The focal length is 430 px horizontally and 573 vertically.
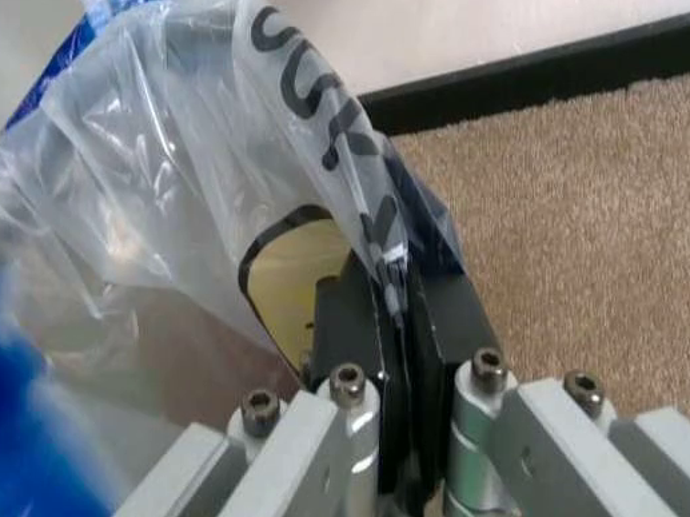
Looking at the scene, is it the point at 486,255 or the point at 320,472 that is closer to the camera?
the point at 320,472

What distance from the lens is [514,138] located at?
0.458 metres

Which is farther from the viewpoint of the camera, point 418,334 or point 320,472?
point 418,334

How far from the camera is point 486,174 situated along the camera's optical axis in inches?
17.99

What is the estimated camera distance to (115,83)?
0.154 metres

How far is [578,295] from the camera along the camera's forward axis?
0.381 meters

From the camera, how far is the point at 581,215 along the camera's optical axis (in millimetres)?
405

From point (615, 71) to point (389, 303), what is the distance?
418mm

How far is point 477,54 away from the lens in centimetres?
42.9

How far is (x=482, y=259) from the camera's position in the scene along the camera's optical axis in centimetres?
42.6

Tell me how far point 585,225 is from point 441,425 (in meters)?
0.368

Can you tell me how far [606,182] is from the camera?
40.7 cm

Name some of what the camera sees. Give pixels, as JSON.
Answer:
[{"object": "garbage bag", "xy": [195, 142]}]

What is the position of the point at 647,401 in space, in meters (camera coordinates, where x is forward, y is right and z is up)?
(0.334, 0.233, -0.082)

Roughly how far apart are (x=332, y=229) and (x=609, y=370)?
1.045 ft

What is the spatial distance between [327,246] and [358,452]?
0.057 metres

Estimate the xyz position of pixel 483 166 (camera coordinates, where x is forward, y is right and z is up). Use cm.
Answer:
(46.2, 14.6, 7.3)

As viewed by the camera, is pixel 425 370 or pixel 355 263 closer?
pixel 425 370
